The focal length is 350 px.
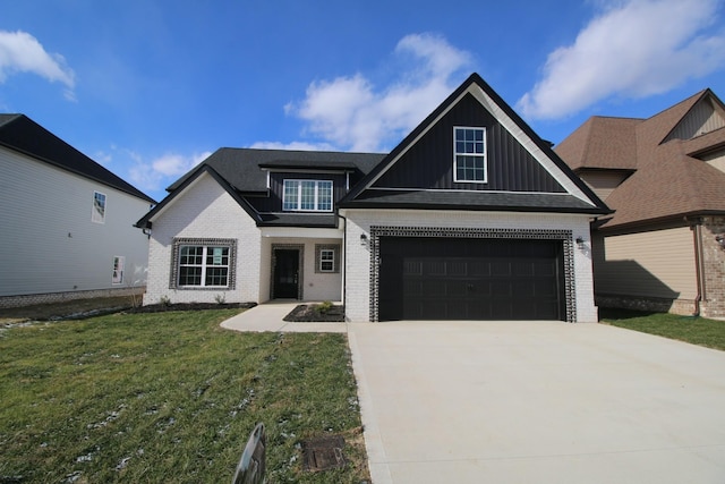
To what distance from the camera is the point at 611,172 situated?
17000 millimetres

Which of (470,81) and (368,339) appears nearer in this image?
(368,339)

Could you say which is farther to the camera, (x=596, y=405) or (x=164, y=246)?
(x=164, y=246)

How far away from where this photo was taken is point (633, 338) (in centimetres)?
823

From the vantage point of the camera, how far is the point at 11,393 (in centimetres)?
456

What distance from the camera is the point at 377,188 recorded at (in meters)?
10.7

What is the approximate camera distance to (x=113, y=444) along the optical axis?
3277 millimetres

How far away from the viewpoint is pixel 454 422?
152 inches

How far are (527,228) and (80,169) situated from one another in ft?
65.8

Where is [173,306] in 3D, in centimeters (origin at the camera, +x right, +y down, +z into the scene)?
(-706, 242, 1295)

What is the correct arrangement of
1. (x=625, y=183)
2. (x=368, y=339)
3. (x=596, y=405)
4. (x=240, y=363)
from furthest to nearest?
(x=625, y=183) → (x=368, y=339) → (x=240, y=363) → (x=596, y=405)

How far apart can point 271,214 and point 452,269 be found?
8486 mm

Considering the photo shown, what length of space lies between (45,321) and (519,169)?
1540 centimetres

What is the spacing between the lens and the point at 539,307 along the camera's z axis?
10.6 meters

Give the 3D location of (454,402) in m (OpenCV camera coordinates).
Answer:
(1.16, 2.03, 4.36)

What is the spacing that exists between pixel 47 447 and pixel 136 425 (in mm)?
705

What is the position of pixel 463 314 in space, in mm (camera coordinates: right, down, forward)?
(3041, 2175, 10383)

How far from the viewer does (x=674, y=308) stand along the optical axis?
39.9ft

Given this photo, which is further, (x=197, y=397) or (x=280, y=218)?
(x=280, y=218)

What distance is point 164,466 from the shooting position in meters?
2.92

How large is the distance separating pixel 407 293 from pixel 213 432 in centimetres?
747

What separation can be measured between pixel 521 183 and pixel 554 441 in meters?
9.19

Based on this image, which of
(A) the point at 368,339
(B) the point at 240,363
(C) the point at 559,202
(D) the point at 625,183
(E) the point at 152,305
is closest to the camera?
(B) the point at 240,363
